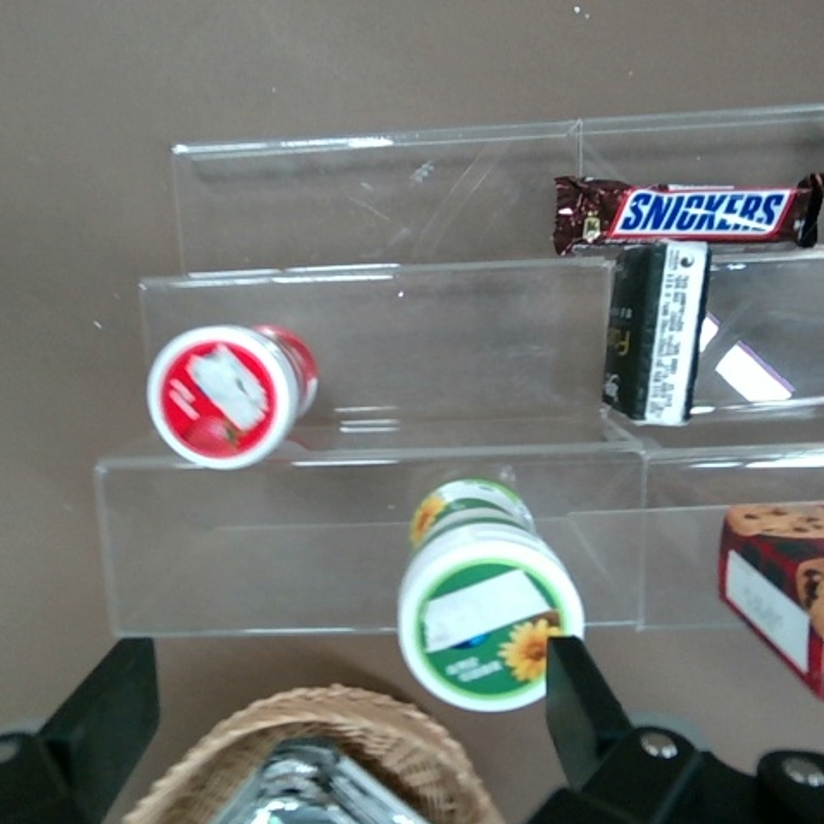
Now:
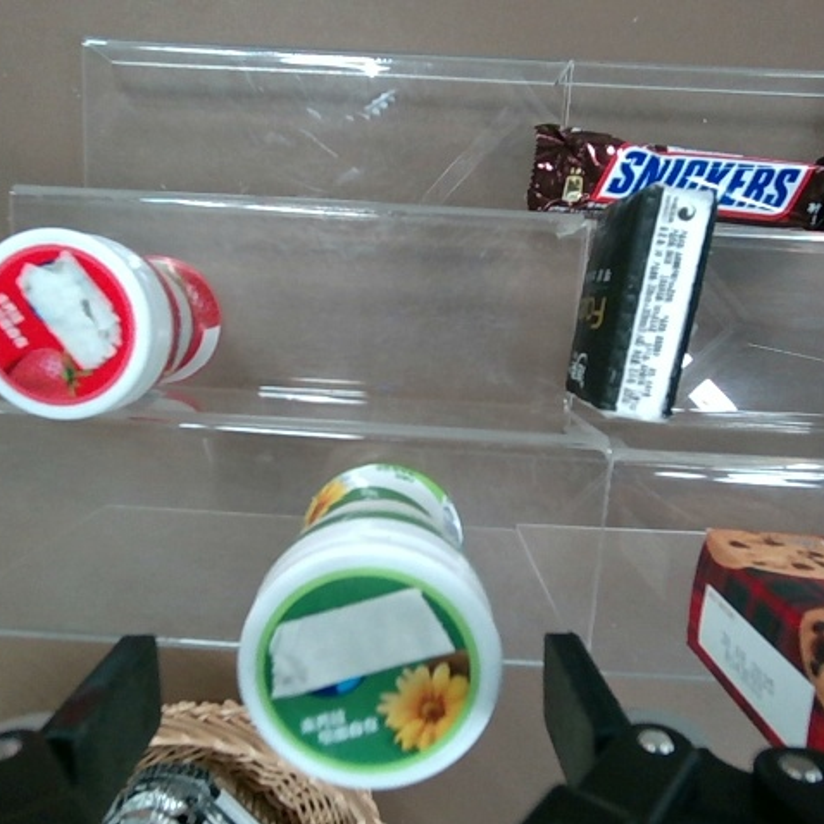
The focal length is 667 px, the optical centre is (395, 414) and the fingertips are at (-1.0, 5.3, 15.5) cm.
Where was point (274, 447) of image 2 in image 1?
[381, 473]
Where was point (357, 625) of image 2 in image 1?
[482, 597]
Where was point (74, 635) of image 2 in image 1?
[235, 631]
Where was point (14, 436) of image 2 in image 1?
[181, 483]
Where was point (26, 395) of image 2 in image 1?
[200, 454]
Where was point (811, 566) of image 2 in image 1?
[807, 528]
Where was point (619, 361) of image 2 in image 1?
[644, 380]
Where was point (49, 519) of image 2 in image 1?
[209, 543]
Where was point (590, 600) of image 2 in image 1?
[639, 570]
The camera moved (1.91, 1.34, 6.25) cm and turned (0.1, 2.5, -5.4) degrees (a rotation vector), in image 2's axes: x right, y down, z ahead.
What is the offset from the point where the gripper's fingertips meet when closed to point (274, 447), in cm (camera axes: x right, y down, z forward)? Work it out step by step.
In image 1: (381, 473)
Lens distortion: small
Corrected for the turn = (381, 473) rotated by (-0.1, -2.5, 5.4) degrees = (346, 471)
Parallax in x = 346 - 274 = 72 px
Pixels from centre = 346 - 395 = -49 px
Depth = (focal length × move right - pixels from centre × move ahead) / parallax = (667 × 1.91 - (-49) × 6.25) / 72 = (1273.97 - (-306.25)) / 72 = 1580.22 / 72 = 21.9 cm
Right of the camera = (x - centre x) × depth / focal length = (274 - 395) × 21.9 / 667 = -4.0 cm
Down from the camera = (y - centre y) × depth / focal length = (447 - 414) × 21.9 / 667 = 1.1 cm
Offset = (right, down, depth) - fingertips = (-4.0, 1.1, 21.9) - (-1.0, 5.3, 15.5) = (-3.0, -4.2, 6.4) cm
Is that point where the fingertips would close? no
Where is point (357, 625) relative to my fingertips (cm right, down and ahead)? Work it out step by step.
In image 1: (482, 597)
Lens distortion: small
Corrected for the turn = (482, 597) rotated by (-0.1, -2.5, 5.4) degrees = (435, 603)
Parallax in x = 435 - 357 = 78 px
Pixels from centre = 435 - 395 = 40 px
Depth = (focal length × move right - pixels from centre × move ahead) / parallax = (667 × 1.91 - 40 × 6.25) / 78 = (1273.97 - 250) / 78 = 1023.97 / 78 = 13.1 cm
Right of the camera = (x - centre x) × depth / focal length = (357 - 395) × 13.1 / 667 = -0.7 cm
Down from the camera = (y - centre y) × depth / focal length = (625 - 414) × 13.1 / 667 = 4.1 cm
Offset = (right, down, depth) - fingertips = (-0.7, 4.1, 13.1) - (-1.0, 5.3, 15.5) = (0.3, -1.2, -2.4) cm
Is that point where the fingertips would close? maybe
